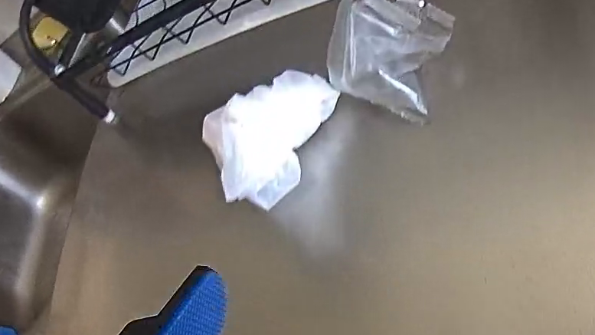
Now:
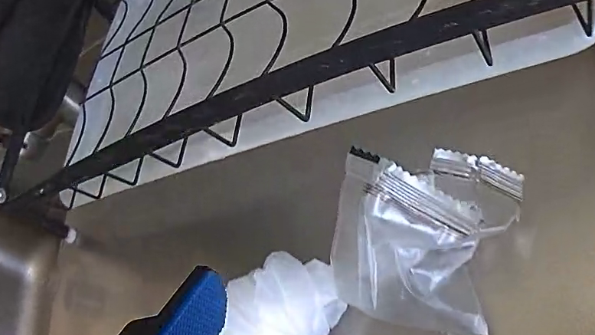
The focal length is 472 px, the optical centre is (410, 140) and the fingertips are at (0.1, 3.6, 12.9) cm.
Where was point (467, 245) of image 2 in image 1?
[416, 53]
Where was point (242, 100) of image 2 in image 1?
out of view
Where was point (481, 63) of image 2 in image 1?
out of view
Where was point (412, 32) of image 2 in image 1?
out of view
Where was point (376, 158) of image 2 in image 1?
out of view
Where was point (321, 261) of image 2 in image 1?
[320, 79]
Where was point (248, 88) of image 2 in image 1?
out of view
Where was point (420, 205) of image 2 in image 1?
[385, 11]
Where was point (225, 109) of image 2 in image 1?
out of view
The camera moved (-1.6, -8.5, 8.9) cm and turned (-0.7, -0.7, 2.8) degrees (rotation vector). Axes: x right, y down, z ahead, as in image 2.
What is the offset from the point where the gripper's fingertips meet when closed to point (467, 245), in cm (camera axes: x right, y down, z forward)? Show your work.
In image 1: (416, 53)
Lens distortion: small
Without the rotation = (416, 53) rotated by (0.7, 0.7, -2.8) degrees = (417, 47)
Parallax in y = 47 - 245 = -198 px
Pixels from centre = 47 - 140 = -93 px
Depth = (focal length · move down - pixels from centre · move ahead) / parallax = (472 · (-8.5) - (-93) · 8.9) / (-198) = (-4012 - (-827.7)) / (-198) = -3184.3 / (-198) = 16.1 cm
Right of the camera = (x - centre x) · depth / focal length = (467 - 410) · 16.1 / 472 = 1.9 cm
Down from the camera = (y - centre y) · depth / focal length = (245 - 140) · 16.1 / 472 = 3.6 cm
From the fingertips = (right, down, depth) - fingertips = (1.9, 3.6, 16.1) - (0.1, 3.6, 12.9) = (1.8, 0.0, 3.2) cm
Between the fingers? no
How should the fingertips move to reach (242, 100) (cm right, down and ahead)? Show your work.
In image 1: out of view, so can't triangulate
Estimated depth ≈ 15.4 cm
Right of the camera ≈ -5.8 cm
Down from the camera ≈ -1.4 cm
From the fingertips = (right, down, depth) - fingertips = (-5.8, -1.4, 15.4) - (0.1, 3.6, 12.9) = (-5.9, -5.0, 2.5) cm
Between the fingers? no
